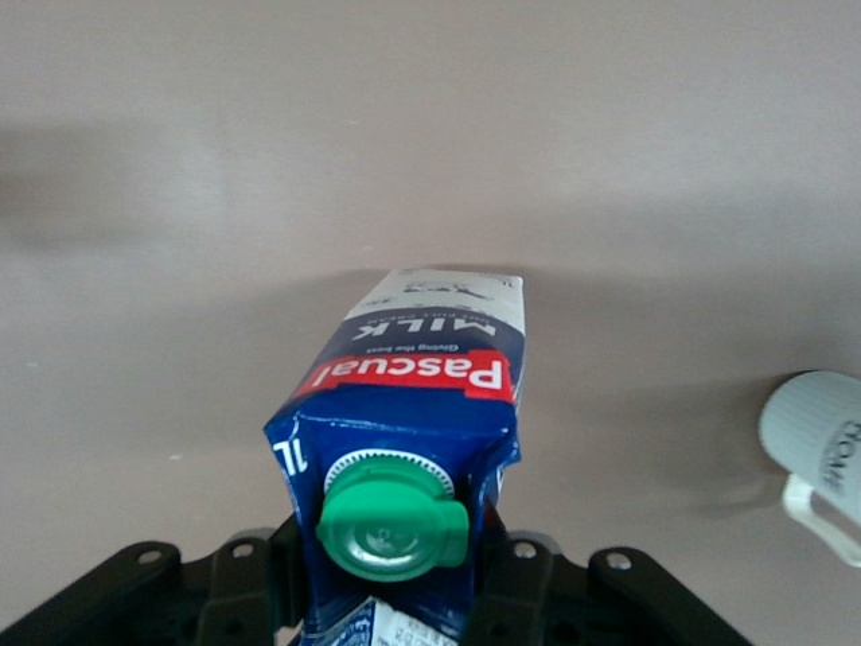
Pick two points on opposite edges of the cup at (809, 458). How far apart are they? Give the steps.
Actual size: about 10.9 cm
Opposite edges: (809, 372), (809, 529)
Size in the image = 529 - 372 = 157 px
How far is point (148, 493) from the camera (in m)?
0.381
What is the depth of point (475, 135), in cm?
33.0
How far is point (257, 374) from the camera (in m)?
0.362
